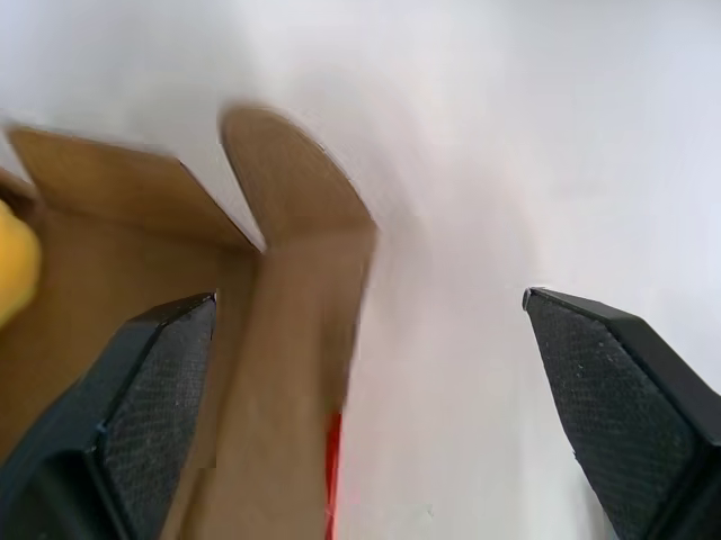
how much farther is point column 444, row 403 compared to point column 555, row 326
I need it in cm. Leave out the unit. 4.2
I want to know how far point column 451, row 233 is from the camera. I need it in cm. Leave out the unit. 15.0
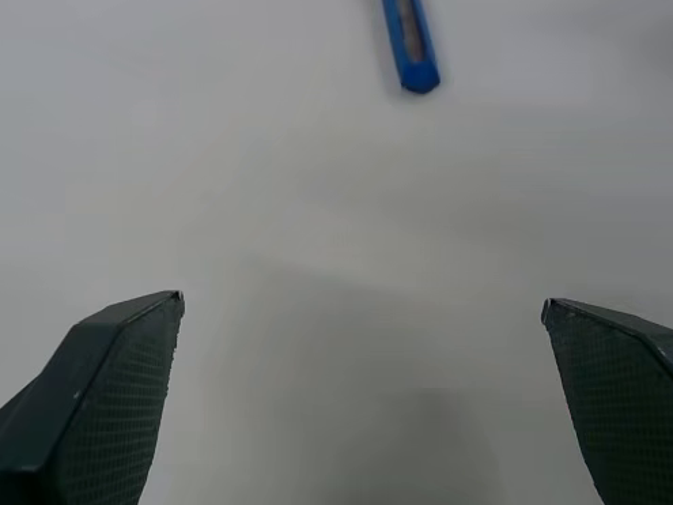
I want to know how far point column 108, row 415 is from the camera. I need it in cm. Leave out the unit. 6.7
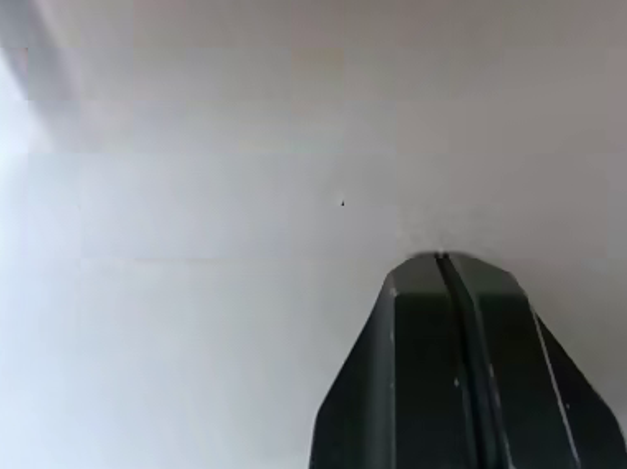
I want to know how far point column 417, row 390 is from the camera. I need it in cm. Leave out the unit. 6.4
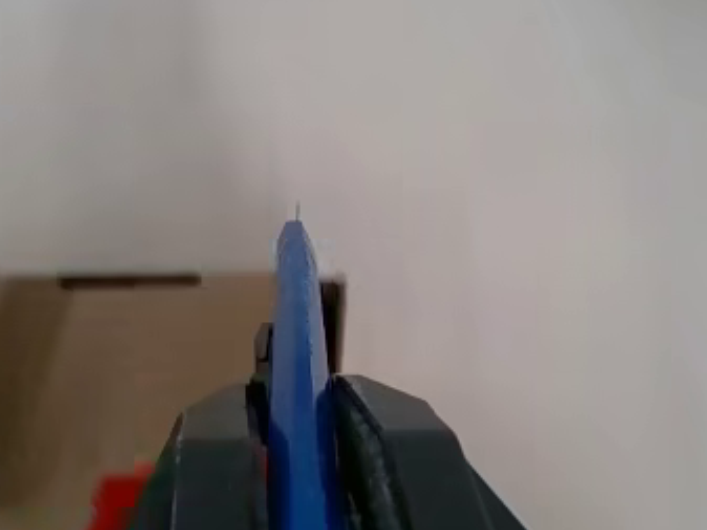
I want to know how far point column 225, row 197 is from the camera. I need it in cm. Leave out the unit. 26.7
